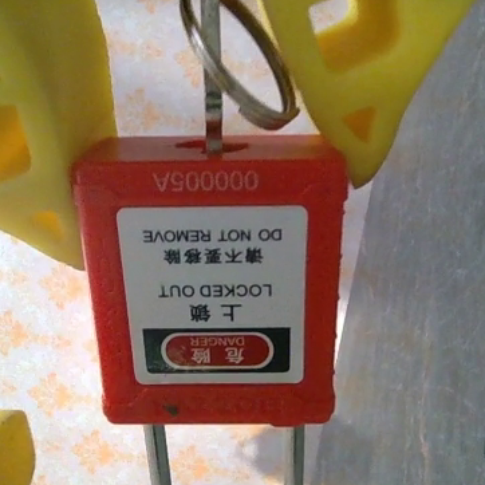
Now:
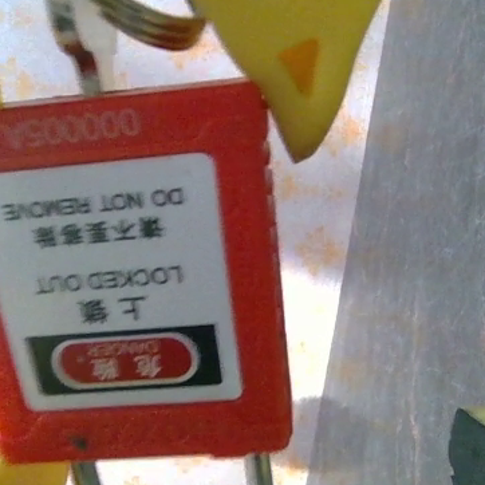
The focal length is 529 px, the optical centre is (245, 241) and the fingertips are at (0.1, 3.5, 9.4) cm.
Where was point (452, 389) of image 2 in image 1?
[463, 407]
